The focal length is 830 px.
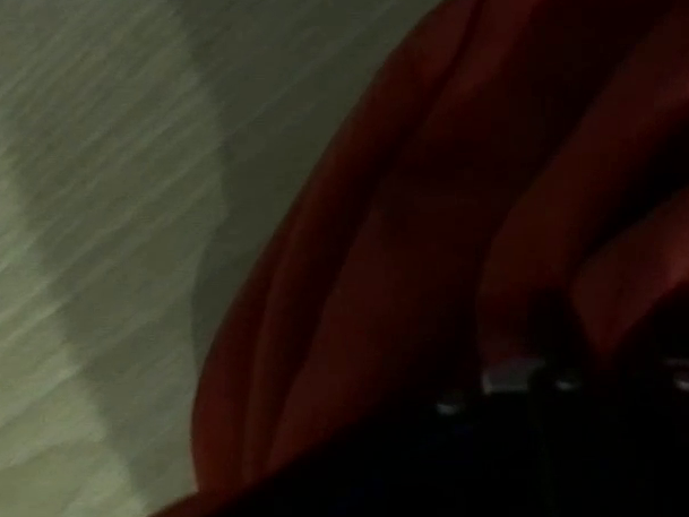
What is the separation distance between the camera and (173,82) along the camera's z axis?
0.257 meters

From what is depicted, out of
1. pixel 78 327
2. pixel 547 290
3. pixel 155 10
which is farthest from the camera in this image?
pixel 78 327

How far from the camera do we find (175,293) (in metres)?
0.275

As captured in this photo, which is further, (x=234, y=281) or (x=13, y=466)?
(x=13, y=466)

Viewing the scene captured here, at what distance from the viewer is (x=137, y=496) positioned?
0.299m

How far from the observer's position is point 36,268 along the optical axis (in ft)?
0.949

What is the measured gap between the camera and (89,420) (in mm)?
298

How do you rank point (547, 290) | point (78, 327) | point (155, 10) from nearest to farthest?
point (547, 290) → point (155, 10) → point (78, 327)

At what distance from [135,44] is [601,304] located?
6.58 inches

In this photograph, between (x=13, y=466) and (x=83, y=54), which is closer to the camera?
(x=83, y=54)

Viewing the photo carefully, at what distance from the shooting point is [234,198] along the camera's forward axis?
0.260 meters

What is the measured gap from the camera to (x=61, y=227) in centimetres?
28.2

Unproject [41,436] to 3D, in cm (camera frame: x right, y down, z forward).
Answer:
(-10.6, 6.3, 30.6)

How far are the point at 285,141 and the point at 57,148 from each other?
7.8 cm

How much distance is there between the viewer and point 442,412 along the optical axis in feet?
0.386

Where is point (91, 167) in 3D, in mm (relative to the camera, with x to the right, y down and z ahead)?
(-80, -29, 273)

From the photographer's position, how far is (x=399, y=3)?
22.9 centimetres

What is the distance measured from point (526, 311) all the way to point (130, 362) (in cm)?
16.4

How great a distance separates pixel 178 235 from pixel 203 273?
0.046ft

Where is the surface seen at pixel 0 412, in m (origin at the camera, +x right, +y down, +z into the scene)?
(-0.121, 0.055, 0.309)

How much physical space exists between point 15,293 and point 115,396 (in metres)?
0.049

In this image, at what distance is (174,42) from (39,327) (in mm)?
111

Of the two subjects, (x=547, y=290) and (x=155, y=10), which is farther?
(x=155, y=10)
